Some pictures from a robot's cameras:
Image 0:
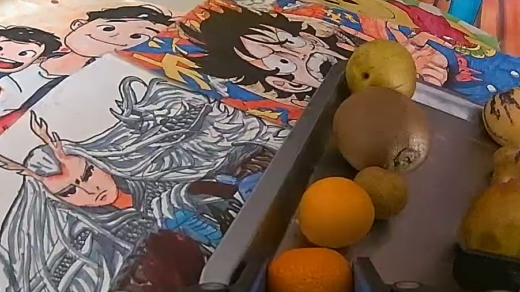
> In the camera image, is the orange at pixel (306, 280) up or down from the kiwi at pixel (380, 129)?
down
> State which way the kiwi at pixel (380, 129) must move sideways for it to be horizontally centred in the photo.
left
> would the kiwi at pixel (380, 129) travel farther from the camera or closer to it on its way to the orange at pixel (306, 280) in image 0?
closer
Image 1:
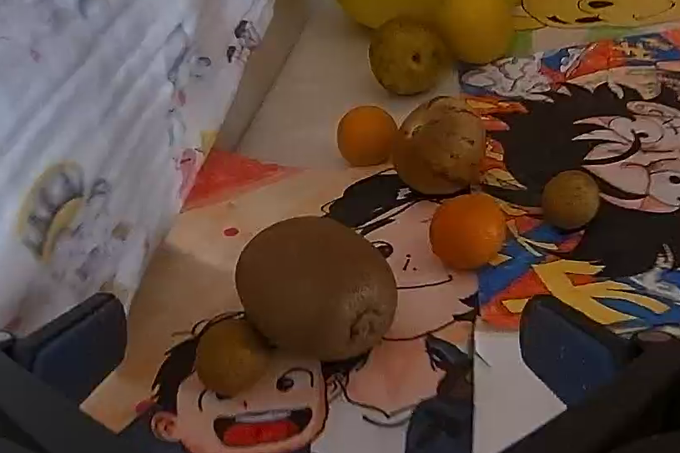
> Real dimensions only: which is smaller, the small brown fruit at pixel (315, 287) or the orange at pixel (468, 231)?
the orange
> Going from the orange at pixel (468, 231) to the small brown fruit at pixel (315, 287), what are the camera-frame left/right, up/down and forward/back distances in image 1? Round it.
6 cm left, 1 cm down, 4 cm back
